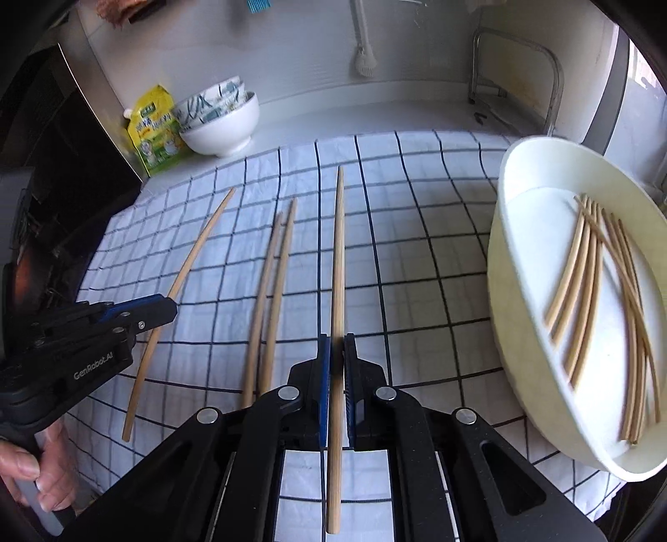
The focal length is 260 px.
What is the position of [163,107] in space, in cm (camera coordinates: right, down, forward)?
(-32.3, -33.3, 31.3)

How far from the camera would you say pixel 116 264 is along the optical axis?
0.923ft

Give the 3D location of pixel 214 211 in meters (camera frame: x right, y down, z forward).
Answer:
(-0.146, -0.088, 0.277)

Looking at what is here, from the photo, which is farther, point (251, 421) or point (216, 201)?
point (216, 201)

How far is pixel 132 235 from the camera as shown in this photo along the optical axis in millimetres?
303

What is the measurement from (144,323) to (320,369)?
4.73 inches

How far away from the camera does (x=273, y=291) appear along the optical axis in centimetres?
20.5

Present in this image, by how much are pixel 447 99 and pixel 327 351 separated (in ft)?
1.601

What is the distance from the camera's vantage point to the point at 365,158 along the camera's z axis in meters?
0.261

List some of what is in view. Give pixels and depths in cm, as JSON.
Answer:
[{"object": "white oval dish", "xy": [512, 291], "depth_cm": 10.2}, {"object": "yellow pouch", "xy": [156, 129], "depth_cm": 34.0}, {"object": "checked cloth", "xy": [416, 250], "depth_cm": 20.2}]

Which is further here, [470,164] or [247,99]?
[247,99]

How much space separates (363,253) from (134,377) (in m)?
0.255

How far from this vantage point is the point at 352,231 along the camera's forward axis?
0.223m

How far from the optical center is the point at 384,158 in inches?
10.11

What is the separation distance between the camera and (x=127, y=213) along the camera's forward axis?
0.329 m

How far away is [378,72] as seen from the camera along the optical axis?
1.047 ft

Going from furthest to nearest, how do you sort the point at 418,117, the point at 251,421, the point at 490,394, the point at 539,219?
the point at 418,117
the point at 539,219
the point at 490,394
the point at 251,421
